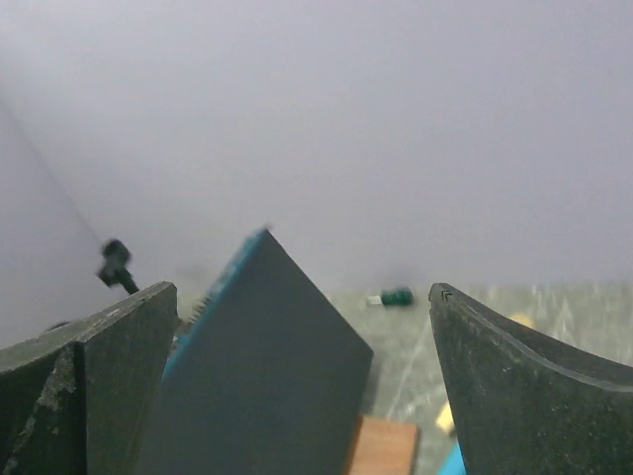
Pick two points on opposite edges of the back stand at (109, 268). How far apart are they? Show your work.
Actual span ≈ 5.6 cm
Edges: (97, 272), (127, 265)
Apparent span = √((127 − 97)² + (272 − 265)²) = 31 px
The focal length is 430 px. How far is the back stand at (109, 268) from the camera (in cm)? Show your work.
Depth = focal length × actual span ÷ apparent span = 430 × 5.6 ÷ 31 = 77.7 cm
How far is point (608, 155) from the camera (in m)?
0.623
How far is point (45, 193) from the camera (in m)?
0.956
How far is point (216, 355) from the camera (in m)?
0.499
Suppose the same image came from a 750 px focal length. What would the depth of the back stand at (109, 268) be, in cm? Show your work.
Depth = focal length × actual span ÷ apparent span = 750 × 5.6 ÷ 31 = 135.5 cm
